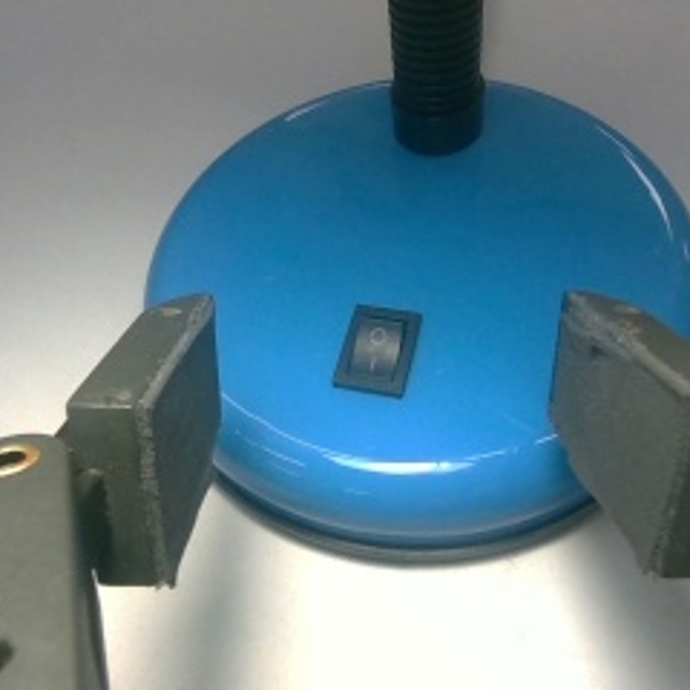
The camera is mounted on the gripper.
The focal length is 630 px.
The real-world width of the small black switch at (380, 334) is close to 0.015 m.
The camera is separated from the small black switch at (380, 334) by 0.139 m.
